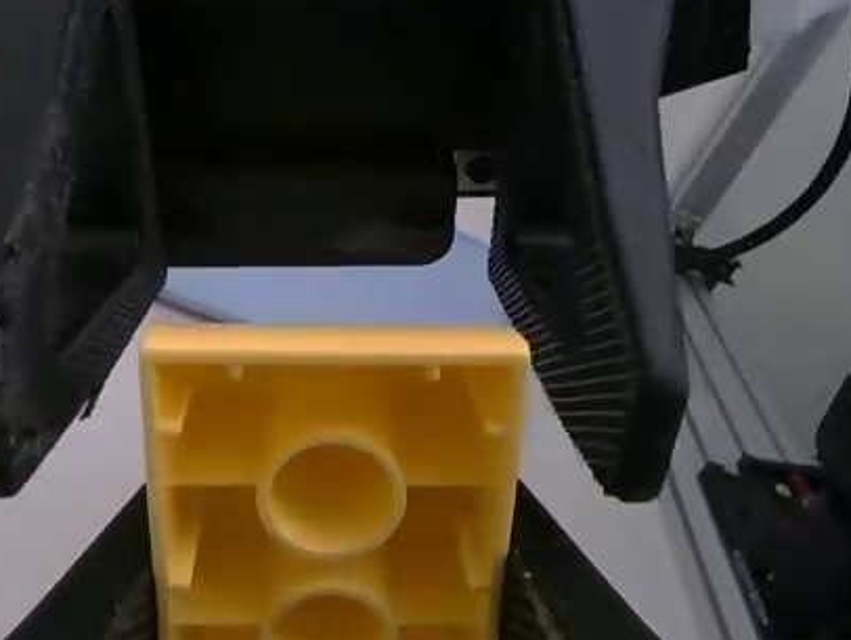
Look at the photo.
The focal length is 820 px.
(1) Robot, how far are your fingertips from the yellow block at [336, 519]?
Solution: Approximately 1.8 cm.
